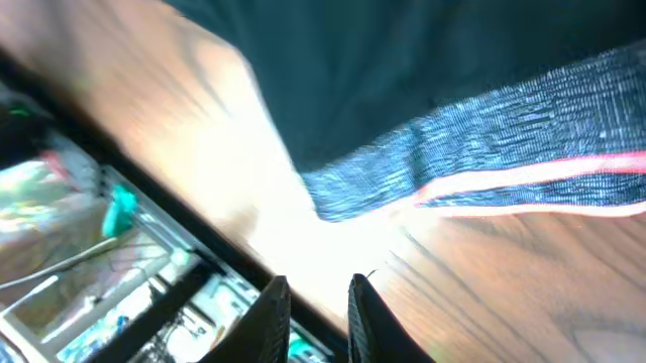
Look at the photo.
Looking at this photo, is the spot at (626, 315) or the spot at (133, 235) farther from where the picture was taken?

The spot at (133, 235).

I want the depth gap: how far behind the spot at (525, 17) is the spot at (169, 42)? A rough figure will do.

Roughly 5 in.

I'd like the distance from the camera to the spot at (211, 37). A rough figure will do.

Roughly 9 in.

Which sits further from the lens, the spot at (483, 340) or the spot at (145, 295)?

The spot at (145, 295).

